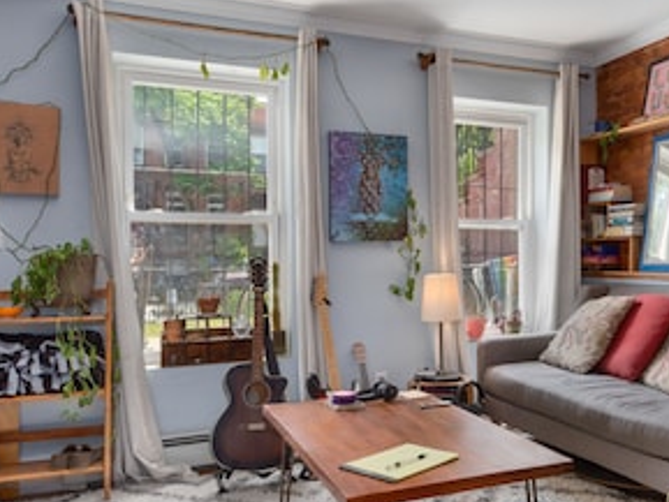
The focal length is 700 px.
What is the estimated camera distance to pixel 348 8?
12.4 feet

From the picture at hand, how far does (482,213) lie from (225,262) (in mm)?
1592

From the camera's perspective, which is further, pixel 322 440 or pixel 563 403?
pixel 563 403

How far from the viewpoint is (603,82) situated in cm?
434

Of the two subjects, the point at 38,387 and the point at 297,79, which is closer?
the point at 38,387

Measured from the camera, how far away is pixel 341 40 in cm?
396

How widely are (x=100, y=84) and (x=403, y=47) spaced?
1.62 meters

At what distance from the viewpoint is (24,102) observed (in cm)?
349

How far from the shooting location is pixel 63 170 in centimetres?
353

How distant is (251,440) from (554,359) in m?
1.58

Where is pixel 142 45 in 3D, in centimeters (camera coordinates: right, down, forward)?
(-91, -101, 369)

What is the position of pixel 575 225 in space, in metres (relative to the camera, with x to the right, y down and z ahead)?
(1.50, -0.16, 4.15)

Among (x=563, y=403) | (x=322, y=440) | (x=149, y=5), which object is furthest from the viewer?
(x=149, y=5)

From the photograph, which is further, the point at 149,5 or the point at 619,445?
the point at 149,5

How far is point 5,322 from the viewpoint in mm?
3111

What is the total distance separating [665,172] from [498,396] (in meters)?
1.61

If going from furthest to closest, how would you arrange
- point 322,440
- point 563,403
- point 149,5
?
point 149,5, point 563,403, point 322,440

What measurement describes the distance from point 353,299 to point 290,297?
13.5 inches

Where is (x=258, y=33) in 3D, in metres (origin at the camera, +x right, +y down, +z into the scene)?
(-0.37, -1.13, 3.79)

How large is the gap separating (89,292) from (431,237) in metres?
1.77

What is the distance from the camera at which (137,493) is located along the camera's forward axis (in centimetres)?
323

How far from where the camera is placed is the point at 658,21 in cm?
374

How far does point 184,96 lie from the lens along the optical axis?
3.85 meters
